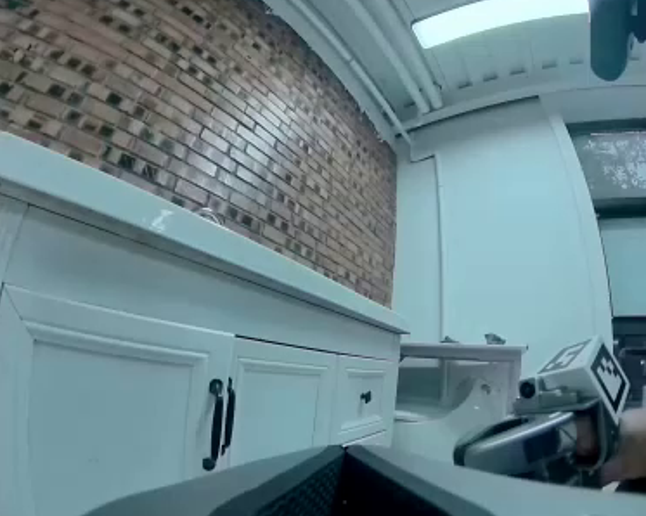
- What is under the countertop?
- Cabinets with doors and a drawer are under the countertop.
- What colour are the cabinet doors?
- The cabinet doors are white.
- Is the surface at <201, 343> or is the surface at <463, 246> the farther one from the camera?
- The surface at <463, 246>
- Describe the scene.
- A row of white cabinets with a pale countertop stands against a brick-patterned wall. At the right, a hand is by a device carrying a cube with black and white markers. A bright ceiling light shines above, and dark gripper parts show at the bottom edge.
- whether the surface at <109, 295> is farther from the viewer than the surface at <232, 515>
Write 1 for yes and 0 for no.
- 1
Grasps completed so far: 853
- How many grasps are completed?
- 853 grasps
